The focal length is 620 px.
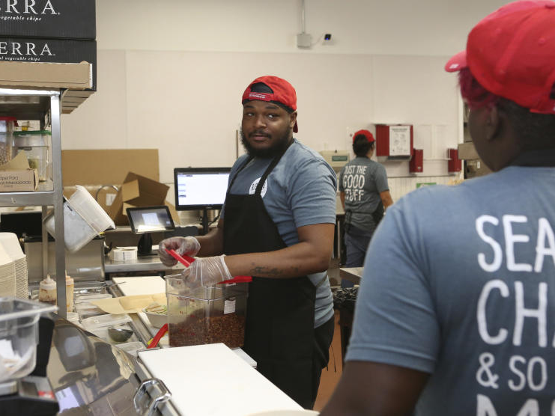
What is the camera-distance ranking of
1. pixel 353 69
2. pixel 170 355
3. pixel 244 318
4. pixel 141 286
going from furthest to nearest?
pixel 353 69 → pixel 141 286 → pixel 244 318 → pixel 170 355

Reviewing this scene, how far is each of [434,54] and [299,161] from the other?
591 cm

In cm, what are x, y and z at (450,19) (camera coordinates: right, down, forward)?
(209, -228, 747)

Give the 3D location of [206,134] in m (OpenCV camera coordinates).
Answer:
(-0.76, -0.79, 6.61)

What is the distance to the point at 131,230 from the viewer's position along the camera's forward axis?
438cm

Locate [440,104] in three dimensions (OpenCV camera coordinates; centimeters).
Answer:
(196, -124, 742)

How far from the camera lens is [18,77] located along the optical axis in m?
1.98

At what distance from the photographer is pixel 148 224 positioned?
13.8 feet

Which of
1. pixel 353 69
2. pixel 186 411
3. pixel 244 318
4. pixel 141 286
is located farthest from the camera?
pixel 353 69

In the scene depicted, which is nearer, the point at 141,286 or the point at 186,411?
the point at 186,411

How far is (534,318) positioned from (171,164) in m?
5.95

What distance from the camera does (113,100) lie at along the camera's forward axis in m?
6.38

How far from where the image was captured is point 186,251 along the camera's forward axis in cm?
224

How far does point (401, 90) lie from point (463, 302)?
676 cm

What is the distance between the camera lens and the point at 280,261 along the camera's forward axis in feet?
6.26

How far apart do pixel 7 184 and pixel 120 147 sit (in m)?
4.48

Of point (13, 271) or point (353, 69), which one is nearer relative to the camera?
point (13, 271)

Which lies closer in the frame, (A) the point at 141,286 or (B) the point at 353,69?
(A) the point at 141,286

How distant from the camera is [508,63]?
78 cm

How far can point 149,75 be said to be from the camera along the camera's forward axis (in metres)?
6.47

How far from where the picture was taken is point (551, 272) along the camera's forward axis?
77 cm

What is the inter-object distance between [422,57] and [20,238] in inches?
214

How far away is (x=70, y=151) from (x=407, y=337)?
229 inches
